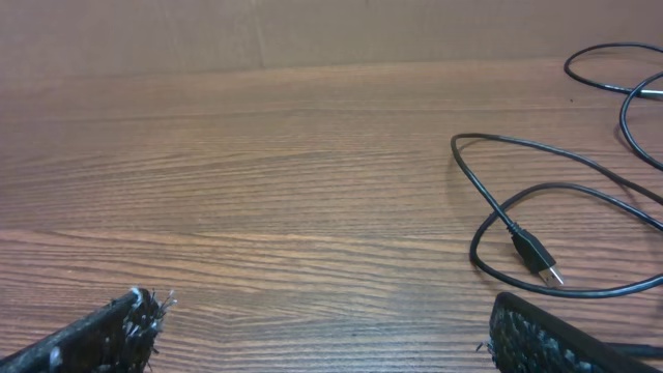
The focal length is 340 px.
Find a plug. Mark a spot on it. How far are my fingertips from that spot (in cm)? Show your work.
Where the fingertips would meet: pixel (327, 308), depth ≈ 9.5 cm
Plug: pixel (540, 262), depth ≈ 23.1 cm
Forward = object depth − fingertip depth = 23.1 − 9.5 = 13.6 cm
Right of the fingertips ≈ 14.7 cm
Down from the fingertips ≈ 1.9 cm
Straight-line distance = √(forward² + right² + down²) = √(13.6² + 14.7² + 1.9²) = 20.1 cm
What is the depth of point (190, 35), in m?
0.56
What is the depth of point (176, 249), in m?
0.28
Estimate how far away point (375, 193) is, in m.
0.32
